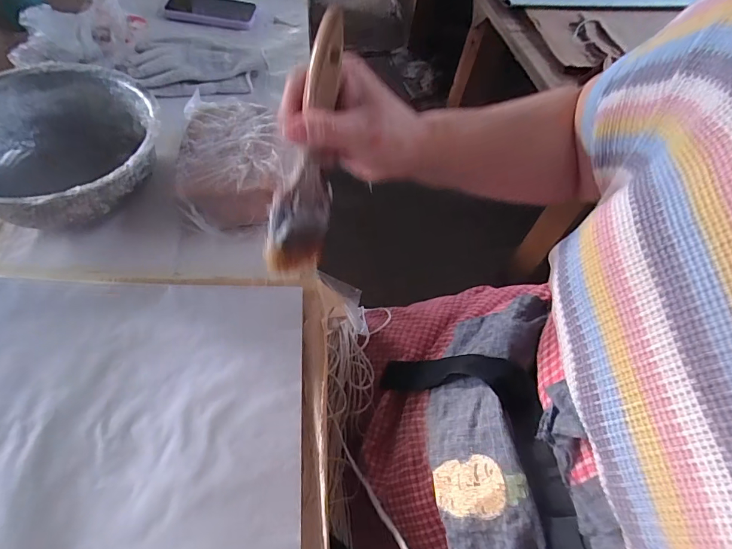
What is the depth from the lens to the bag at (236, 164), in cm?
46.2
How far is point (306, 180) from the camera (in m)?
0.281
